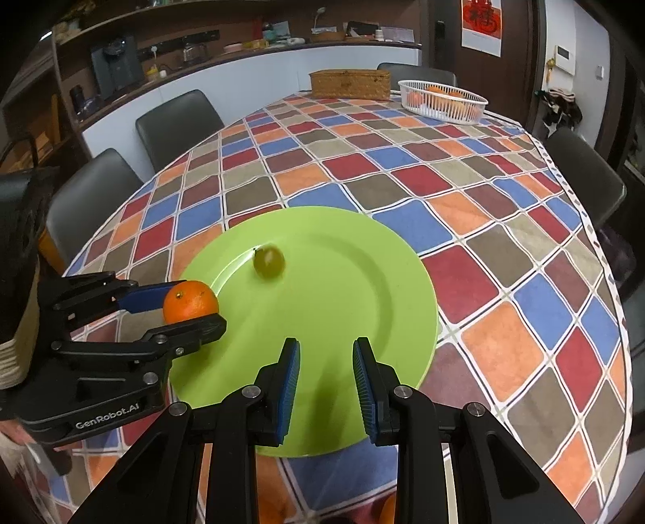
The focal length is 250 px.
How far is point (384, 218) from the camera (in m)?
0.262
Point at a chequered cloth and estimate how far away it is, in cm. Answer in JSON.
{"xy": [534, 335], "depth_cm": 16.1}
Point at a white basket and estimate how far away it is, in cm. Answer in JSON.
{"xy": [455, 110], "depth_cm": 46.7}
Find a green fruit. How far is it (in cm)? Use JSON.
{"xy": [267, 257], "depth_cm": 19.5}
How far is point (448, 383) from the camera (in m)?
0.153
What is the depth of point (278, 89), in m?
1.321
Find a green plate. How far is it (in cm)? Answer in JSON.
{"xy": [352, 279], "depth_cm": 20.9}
